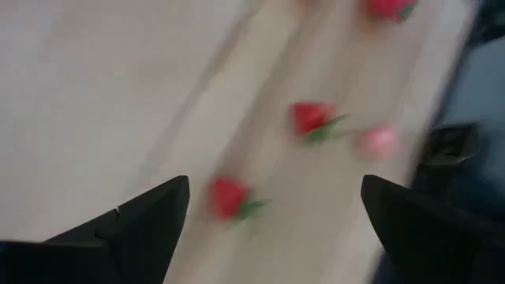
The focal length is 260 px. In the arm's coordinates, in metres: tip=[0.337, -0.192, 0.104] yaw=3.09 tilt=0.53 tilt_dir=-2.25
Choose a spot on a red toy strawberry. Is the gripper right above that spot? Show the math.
Red toy strawberry: at (233, 205)
Spot straight below the gripper: (224, 176)
Gap right in the image ~ 0.005 m
Gap up in the image ~ -0.021 m
Image right, in the arm's axes = (cos(yaw), sin(yaw)) = (cos(3.09), sin(3.09)) = (-0.999, 0.052)
Image up, in the arm's axes = (-sin(yaw), cos(yaw)) = (-0.052, -0.999)
Move = gap right * image right + gap up * image up = 0.005 * (-0.999, 0.052) + (-0.021) * (-0.052, -0.999) = (-0.004, 0.021) m
Goal = tip + move = (0.337, -0.192) + (-0.004, 0.021) = (0.333, -0.171) m
Distance to move = sqrt((-0.004)**2 + 0.021**2) = 0.021 m
Lined up (within 0.02 m)? 0.021 >= 0.02, so no
